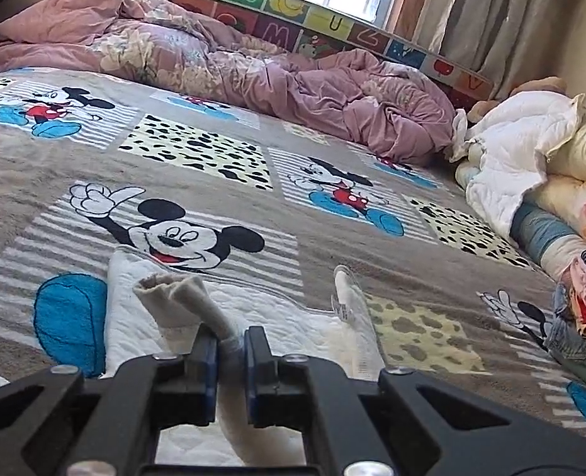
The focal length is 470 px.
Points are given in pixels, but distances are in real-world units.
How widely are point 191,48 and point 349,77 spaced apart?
22.35 inches

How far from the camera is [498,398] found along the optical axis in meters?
0.441

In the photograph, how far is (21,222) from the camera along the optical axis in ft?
1.366

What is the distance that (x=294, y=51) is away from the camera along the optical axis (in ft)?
5.565

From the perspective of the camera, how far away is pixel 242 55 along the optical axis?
1487 millimetres

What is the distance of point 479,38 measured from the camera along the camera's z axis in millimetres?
1709

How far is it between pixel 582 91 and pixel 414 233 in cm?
143.0

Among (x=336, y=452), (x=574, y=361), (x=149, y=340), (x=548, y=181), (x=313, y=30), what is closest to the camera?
(x=336, y=452)

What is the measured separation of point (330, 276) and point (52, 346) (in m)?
0.339

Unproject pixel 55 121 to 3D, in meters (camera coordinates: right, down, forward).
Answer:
(-0.415, -0.207, 0.734)

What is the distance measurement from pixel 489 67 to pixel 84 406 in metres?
2.047

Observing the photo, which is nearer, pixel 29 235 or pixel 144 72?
pixel 29 235

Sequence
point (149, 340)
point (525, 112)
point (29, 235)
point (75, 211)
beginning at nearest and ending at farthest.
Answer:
point (149, 340) < point (29, 235) < point (75, 211) < point (525, 112)

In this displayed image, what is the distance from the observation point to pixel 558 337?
56.2cm

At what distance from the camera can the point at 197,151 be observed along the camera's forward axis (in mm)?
828

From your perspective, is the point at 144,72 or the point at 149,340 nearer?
the point at 149,340

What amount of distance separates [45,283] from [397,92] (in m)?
1.435

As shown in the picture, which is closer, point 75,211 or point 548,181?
point 75,211

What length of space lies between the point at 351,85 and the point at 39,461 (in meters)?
1.635

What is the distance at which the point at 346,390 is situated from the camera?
0.088m

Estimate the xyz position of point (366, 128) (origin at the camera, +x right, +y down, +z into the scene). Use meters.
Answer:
(0.240, -0.349, 1.479)

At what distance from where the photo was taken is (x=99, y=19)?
51.34 inches

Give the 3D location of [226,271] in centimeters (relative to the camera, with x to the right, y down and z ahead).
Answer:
(-6.8, 3.5, 48.0)
